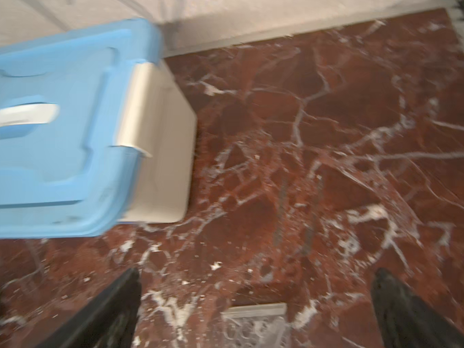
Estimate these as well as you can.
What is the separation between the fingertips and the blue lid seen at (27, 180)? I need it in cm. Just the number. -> 26.8
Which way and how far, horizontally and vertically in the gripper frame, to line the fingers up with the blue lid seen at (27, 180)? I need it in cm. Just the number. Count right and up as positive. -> (-22.7, -4.6)
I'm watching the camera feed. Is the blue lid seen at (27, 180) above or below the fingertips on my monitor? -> above
